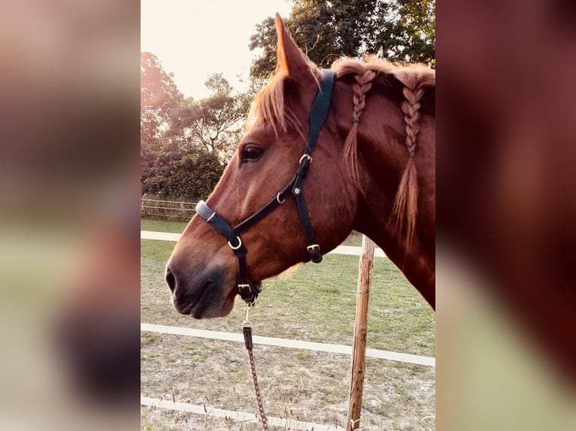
Q: How wide is the chestnut horse near (333, 190) from the gripper's point of view (m)?
A: approx. 0.67 m
